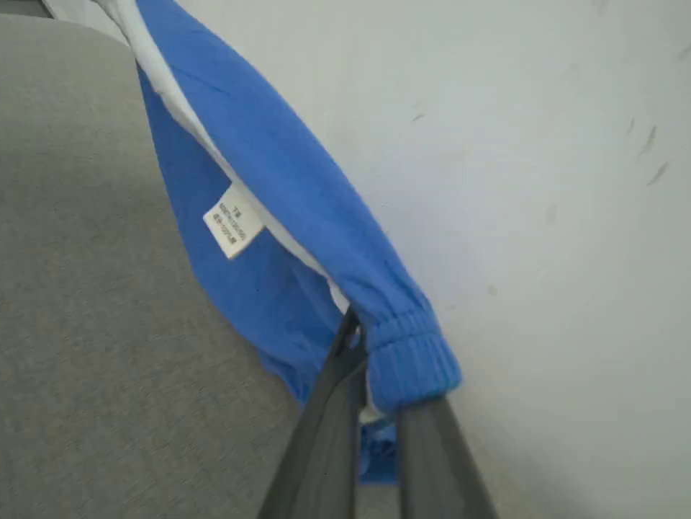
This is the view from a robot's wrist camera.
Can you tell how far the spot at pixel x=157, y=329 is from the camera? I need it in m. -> 0.242 metres from the camera.
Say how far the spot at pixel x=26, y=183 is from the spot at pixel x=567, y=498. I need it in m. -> 0.544 metres or so.
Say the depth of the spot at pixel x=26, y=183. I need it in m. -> About 0.287 metres.
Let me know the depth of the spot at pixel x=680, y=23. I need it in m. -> It's roughly 0.164 metres from the lens.
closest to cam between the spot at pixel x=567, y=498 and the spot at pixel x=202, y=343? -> Pretty sure it's the spot at pixel x=202, y=343.
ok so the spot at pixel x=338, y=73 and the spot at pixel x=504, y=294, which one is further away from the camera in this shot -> The spot at pixel x=338, y=73 is deeper.
